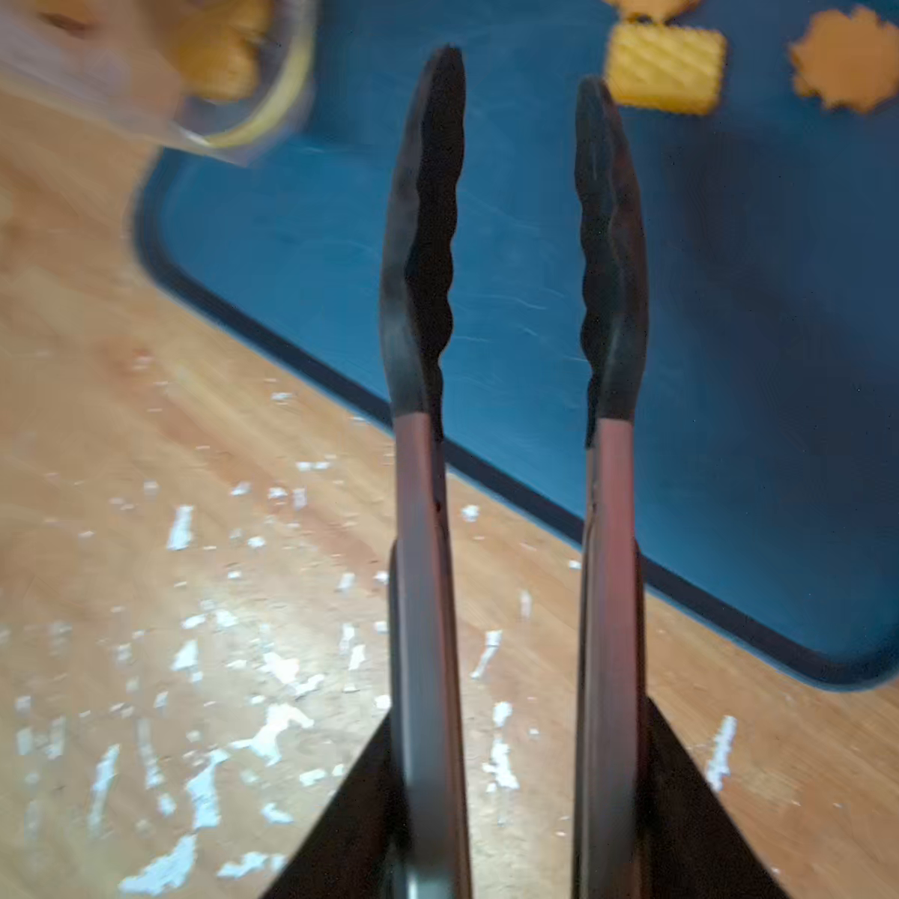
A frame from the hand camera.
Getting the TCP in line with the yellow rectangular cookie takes 57 mm right and 125 mm up.
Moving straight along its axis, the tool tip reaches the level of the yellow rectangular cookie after 199 mm.
